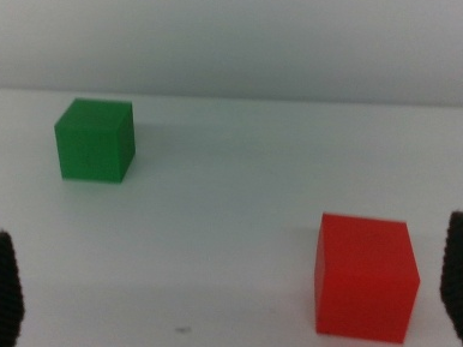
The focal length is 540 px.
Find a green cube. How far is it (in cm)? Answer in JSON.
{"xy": [95, 139], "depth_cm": 42.5}
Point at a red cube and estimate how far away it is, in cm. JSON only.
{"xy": [366, 277], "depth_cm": 28.8}
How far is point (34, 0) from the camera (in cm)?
61.4
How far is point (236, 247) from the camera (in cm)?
37.7
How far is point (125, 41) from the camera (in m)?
0.63
